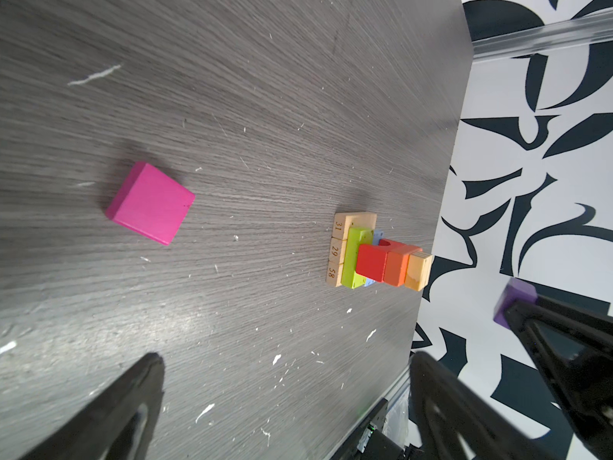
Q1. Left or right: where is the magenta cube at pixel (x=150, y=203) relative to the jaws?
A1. Left.

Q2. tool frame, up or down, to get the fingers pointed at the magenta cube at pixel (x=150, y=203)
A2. Up.

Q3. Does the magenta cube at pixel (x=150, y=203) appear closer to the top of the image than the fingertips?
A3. Yes.

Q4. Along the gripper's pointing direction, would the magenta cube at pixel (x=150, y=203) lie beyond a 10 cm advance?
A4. No.

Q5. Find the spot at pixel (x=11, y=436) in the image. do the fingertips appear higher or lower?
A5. Higher.

